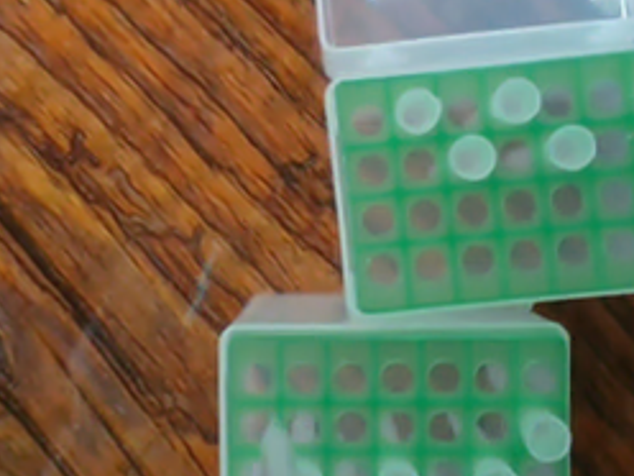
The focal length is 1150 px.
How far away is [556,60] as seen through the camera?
406mm

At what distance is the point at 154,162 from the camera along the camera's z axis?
539 millimetres

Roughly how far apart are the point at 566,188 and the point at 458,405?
0.280ft

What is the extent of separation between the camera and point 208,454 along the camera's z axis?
0.548 m

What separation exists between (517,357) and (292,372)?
0.263ft

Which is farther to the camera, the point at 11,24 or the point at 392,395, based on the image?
the point at 11,24

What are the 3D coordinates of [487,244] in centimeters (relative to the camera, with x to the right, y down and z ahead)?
(6.0, 0.2, 40.7)

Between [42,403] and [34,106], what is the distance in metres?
0.139

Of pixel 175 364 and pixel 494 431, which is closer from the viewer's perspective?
pixel 494 431

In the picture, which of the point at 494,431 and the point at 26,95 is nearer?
the point at 494,431

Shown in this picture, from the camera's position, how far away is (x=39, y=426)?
546mm

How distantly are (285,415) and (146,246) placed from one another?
158 millimetres

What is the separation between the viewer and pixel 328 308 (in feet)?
1.528

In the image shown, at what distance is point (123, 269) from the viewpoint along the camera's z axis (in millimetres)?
542

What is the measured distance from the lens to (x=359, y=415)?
1.349ft

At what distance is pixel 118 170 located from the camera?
0.539 m

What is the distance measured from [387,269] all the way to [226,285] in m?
0.152

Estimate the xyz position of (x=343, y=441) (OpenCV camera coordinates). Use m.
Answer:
(0.009, 0.072, 0.411)

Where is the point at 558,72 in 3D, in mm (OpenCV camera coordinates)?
(85, -58, 406)

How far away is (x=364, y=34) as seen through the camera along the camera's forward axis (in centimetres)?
53.5
